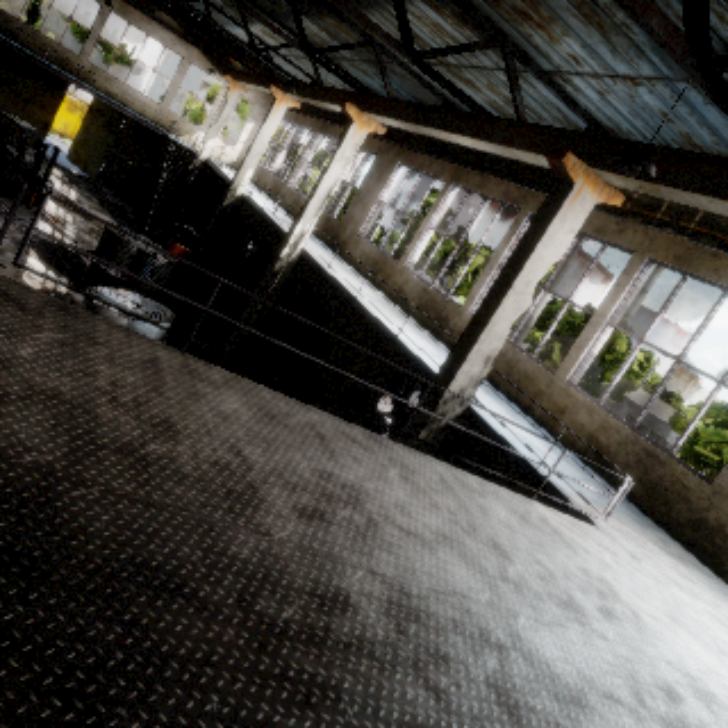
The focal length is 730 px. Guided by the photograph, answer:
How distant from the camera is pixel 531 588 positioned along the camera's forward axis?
16.7 ft

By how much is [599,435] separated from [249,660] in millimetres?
10283

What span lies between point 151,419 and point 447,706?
2.31m

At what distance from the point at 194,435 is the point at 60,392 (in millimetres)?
797

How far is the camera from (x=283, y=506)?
4153mm

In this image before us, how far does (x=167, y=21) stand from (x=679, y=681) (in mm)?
38783

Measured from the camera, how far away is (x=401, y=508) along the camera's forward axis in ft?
17.0

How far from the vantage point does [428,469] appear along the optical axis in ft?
21.4

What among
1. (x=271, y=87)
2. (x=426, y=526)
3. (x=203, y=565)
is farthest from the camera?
(x=271, y=87)

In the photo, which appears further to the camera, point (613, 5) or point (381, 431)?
point (381, 431)

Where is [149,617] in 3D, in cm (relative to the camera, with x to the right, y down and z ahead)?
(-79, 94, 265)

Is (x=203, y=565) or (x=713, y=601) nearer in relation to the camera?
(x=203, y=565)

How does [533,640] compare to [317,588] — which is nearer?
[317,588]

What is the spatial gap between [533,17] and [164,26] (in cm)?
2966

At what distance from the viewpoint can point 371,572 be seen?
13.0ft

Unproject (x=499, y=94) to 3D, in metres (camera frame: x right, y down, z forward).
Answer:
(3.11, -6.10, 16.91)

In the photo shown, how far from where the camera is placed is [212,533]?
3453 millimetres

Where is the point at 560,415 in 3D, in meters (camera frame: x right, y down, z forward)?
(3.56, 0.95, 12.96)

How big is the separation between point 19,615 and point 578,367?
39.3 feet

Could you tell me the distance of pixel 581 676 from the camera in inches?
164

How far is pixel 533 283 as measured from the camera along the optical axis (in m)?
10.5

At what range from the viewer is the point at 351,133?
19.0m

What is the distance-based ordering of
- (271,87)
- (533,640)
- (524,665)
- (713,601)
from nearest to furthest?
(524,665) < (533,640) < (713,601) < (271,87)
